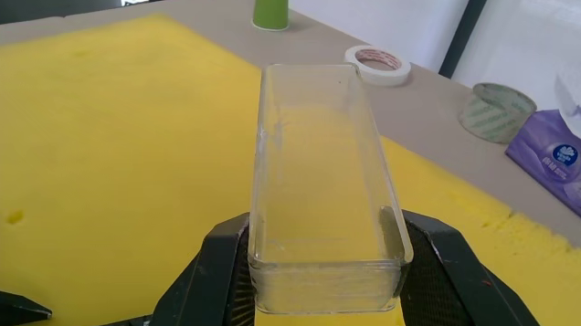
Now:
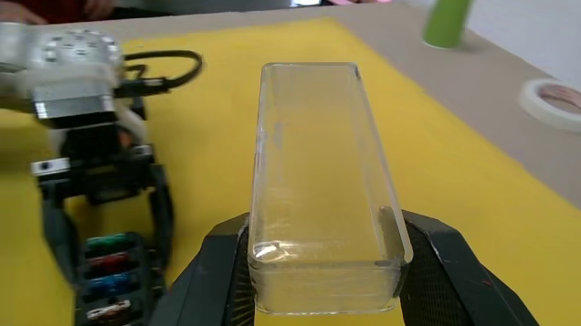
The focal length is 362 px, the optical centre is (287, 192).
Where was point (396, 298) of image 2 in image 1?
on the gripper
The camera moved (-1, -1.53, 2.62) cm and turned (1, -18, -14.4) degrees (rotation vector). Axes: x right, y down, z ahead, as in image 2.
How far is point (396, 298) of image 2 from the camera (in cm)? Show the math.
Same point in image 1: it moves with the camera, so can't triangulate
Estimated depth: about 8.0 cm
